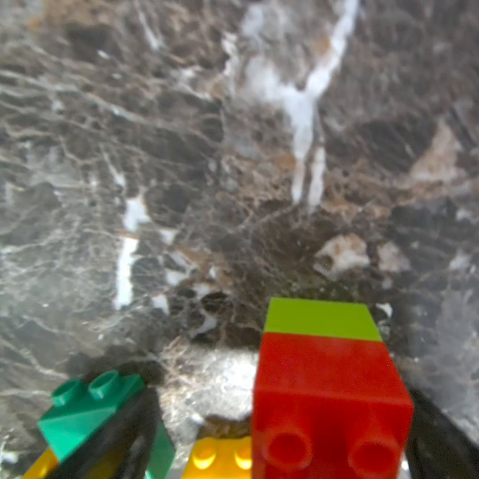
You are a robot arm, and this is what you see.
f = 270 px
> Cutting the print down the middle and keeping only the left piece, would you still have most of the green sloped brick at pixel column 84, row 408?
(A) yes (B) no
A
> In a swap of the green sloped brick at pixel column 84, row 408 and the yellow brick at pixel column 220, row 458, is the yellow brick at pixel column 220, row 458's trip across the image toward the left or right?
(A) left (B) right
A
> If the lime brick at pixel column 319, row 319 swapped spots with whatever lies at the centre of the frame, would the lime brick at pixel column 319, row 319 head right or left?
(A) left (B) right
A
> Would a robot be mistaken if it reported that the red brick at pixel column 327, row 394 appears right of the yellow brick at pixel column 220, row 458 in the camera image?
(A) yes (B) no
B
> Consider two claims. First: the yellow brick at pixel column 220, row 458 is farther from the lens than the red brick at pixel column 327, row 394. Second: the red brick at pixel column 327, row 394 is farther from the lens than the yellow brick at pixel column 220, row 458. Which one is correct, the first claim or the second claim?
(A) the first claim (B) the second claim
A
